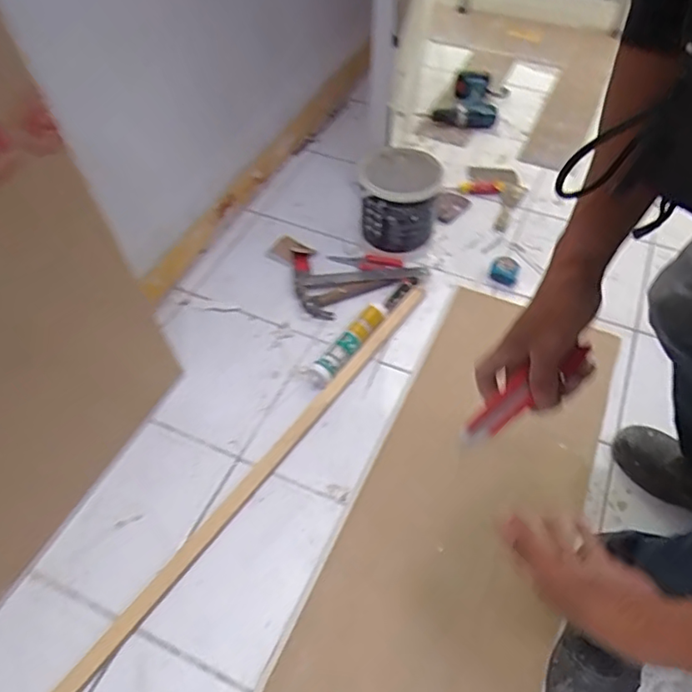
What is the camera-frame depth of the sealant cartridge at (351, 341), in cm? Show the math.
Opposite edges: (383, 307), (312, 381)
Real size parallel to the image plane ≈ 20.8 cm
Size in pixels = √((383 − 312)² + (381 − 307)²) = 103 px
Focal length ≈ 580 px
Depth = focal length × real size / size in pixels = 580 × 20.8 / 103 = 117.1 cm
